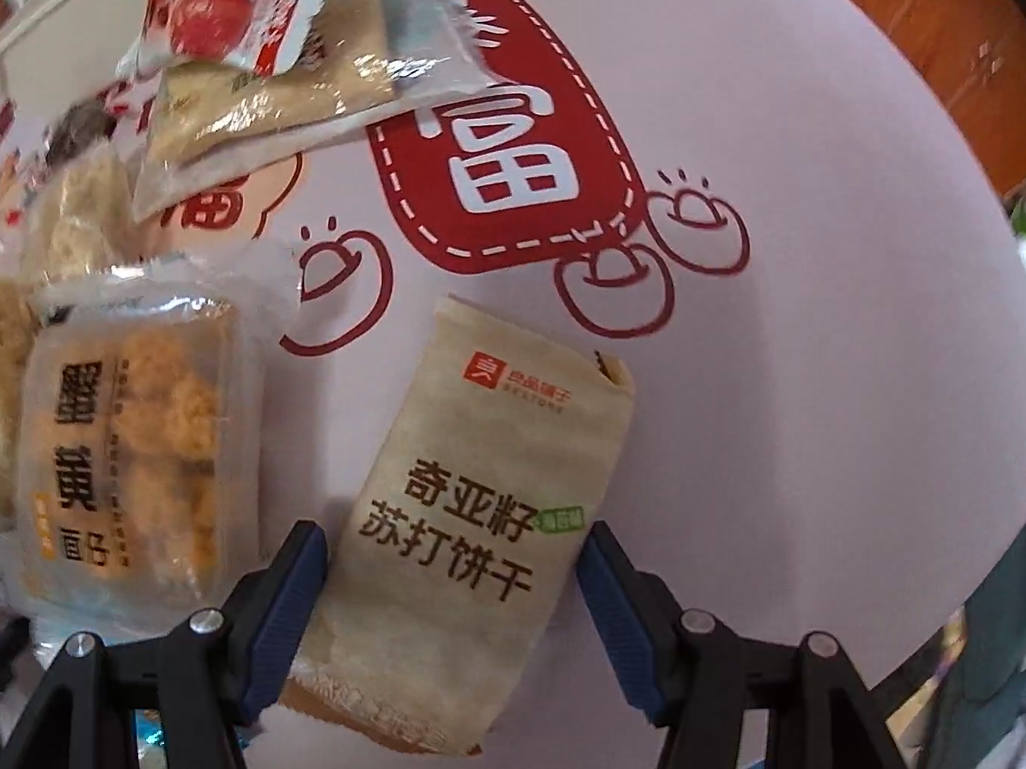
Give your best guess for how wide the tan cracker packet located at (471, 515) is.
About 2.2 inches across.
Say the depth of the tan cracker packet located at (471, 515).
It's roughly 4.4 inches from the lens.
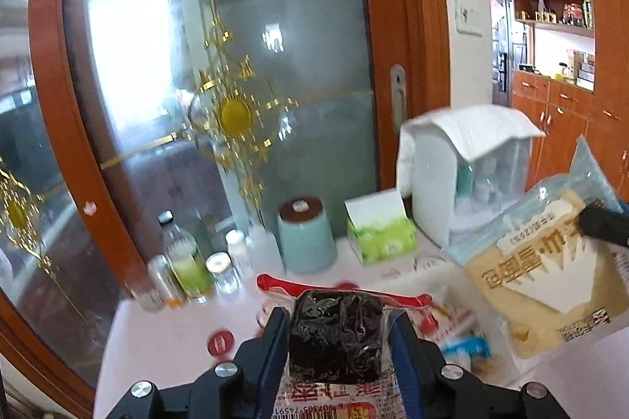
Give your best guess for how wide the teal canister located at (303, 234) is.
About 4.1 inches across.
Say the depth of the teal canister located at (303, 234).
It's roughly 21.5 inches from the lens.
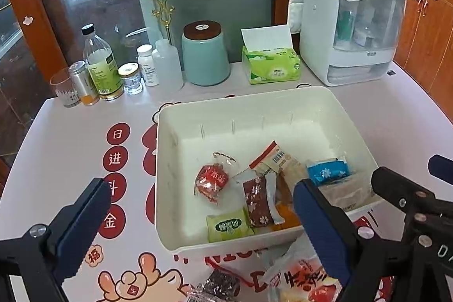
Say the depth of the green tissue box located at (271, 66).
It's roughly 20.9 inches from the lens.
